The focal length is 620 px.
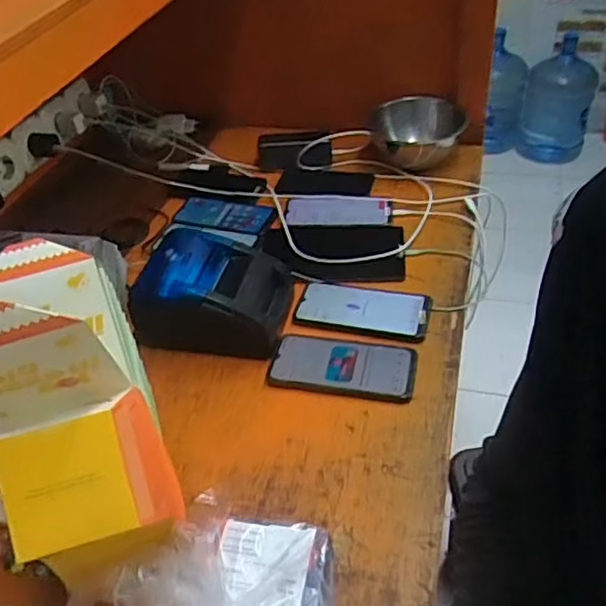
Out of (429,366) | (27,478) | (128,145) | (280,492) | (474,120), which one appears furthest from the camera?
(128,145)

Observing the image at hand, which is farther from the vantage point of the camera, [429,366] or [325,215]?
[325,215]

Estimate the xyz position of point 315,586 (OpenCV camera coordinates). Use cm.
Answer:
(1.0, 22.7, 49.4)

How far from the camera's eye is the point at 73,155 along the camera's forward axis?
3.601 feet

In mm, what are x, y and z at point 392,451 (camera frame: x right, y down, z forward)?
(95, 158, 654)

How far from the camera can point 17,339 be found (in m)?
0.401

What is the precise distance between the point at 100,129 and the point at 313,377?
0.718 m

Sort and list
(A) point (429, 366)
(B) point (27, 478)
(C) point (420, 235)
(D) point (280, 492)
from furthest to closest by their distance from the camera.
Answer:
(C) point (420, 235)
(A) point (429, 366)
(D) point (280, 492)
(B) point (27, 478)

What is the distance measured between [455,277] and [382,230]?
15.1 cm

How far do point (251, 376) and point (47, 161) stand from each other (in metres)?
0.616

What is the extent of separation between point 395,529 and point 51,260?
1.290ft

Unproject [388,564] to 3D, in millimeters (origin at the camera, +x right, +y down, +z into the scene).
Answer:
(78, 239, 561)

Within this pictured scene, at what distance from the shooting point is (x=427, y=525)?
0.590 meters

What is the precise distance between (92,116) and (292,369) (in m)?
0.710

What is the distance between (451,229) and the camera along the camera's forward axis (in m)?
0.953

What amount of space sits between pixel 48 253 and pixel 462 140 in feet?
2.602

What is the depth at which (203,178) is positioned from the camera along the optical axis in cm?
111.6

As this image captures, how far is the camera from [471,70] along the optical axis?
1005mm

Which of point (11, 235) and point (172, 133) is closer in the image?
point (11, 235)

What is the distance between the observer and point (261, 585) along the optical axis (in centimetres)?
49.2

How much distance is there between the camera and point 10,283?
48.1 centimetres

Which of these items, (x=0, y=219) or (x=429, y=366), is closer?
(x=429, y=366)

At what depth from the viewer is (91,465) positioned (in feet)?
1.462
